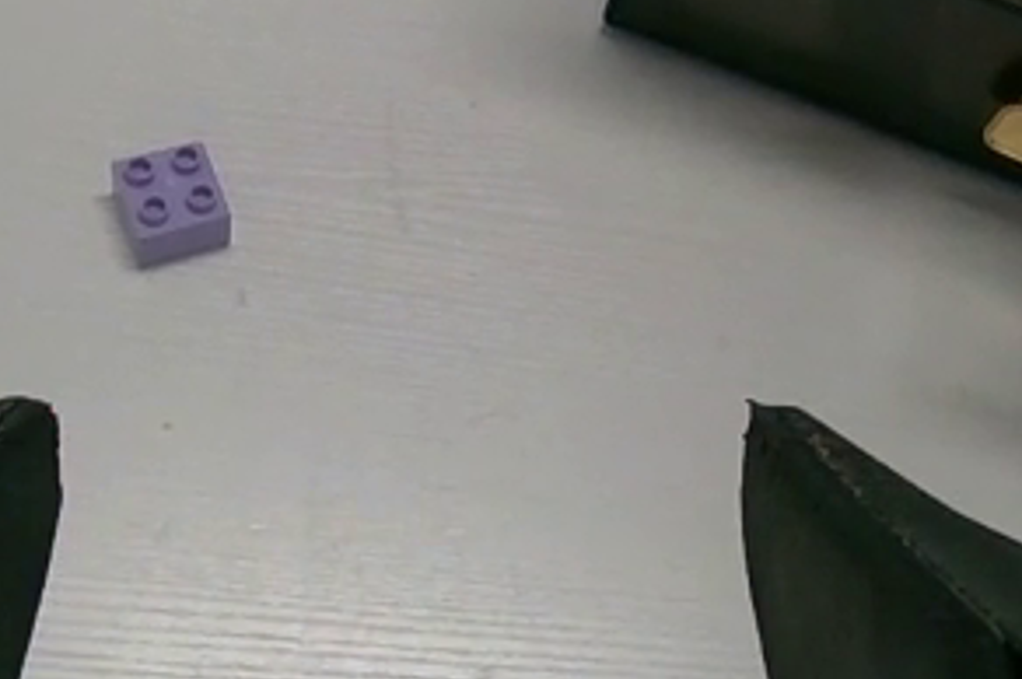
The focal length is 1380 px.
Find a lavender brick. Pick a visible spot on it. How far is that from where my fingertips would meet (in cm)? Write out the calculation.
Where the fingertips would meet: pixel (393, 434), depth ~ 14.9 cm
Lavender brick: pixel (173, 201), depth ~ 45.1 cm
Forward = object depth - fingertip depth = 45.1 - 14.9 = 30.2 cm
Right of the fingertips ~ -8.3 cm
Down from the fingertips ~ -4.2 cm
Distance = sqrt(forward**2 + right**2 + down**2) = sqrt(30.2**2 + (-8.3)**2 + (-4.2)**2) = 31.6 cm
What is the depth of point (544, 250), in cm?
48.9
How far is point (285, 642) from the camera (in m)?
0.405
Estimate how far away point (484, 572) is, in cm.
42.6
